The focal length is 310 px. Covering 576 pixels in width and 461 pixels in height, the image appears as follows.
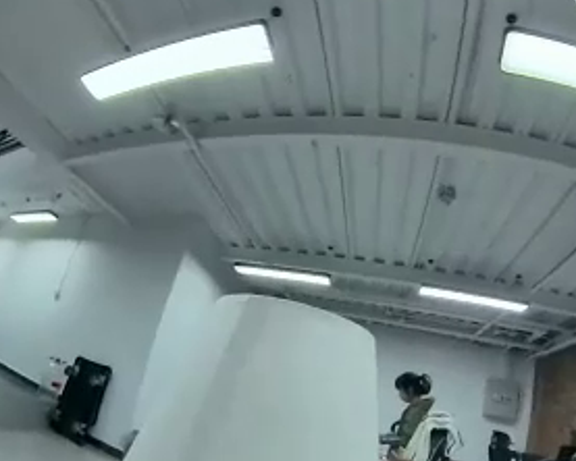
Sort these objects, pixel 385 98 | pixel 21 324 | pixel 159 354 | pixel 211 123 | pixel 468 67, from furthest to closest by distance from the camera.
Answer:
pixel 21 324, pixel 159 354, pixel 211 123, pixel 385 98, pixel 468 67

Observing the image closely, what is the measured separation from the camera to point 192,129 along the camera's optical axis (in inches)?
97.61

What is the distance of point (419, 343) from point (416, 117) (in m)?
3.587

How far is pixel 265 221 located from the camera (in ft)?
11.626

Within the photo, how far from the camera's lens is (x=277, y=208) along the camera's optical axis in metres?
3.299

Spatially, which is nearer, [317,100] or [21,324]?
[317,100]

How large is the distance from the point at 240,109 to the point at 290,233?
1.647 metres

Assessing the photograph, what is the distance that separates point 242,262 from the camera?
367.9cm

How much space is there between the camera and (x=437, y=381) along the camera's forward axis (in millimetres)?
4021

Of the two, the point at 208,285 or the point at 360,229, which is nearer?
the point at 360,229

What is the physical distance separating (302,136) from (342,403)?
2143 millimetres

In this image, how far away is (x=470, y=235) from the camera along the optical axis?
109.61 inches

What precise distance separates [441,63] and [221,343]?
2.007m

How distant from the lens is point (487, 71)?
5.251 feet

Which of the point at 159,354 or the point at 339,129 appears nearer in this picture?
the point at 339,129

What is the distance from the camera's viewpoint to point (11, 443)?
1731mm

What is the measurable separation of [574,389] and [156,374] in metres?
5.251

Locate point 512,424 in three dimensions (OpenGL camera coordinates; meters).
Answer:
(3.447, -2.656, -3.459)

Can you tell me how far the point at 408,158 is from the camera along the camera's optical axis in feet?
7.646

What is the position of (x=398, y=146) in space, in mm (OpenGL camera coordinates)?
(699, 564, -2041)

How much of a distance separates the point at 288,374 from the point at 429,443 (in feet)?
5.630

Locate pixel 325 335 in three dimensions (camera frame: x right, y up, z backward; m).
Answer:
(0.025, -0.067, -0.195)

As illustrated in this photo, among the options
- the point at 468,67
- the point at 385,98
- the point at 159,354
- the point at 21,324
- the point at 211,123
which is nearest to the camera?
the point at 468,67
